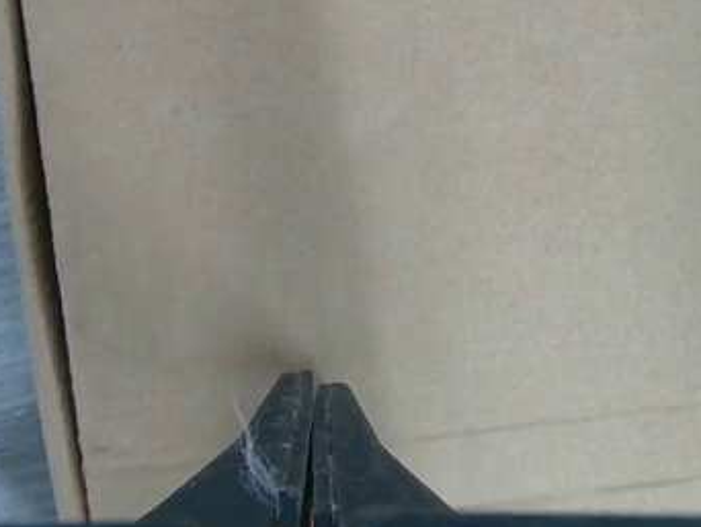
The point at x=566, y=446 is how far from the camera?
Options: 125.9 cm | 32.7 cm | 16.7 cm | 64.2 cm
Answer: 16.7 cm
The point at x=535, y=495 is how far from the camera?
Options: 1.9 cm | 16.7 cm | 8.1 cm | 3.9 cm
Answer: 16.7 cm
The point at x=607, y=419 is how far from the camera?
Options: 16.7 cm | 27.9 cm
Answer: 16.7 cm
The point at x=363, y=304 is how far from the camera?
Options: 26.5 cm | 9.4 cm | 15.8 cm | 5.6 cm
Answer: 15.8 cm
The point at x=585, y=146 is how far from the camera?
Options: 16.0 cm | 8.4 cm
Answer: 16.0 cm
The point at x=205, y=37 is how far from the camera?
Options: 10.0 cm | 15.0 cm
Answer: 15.0 cm
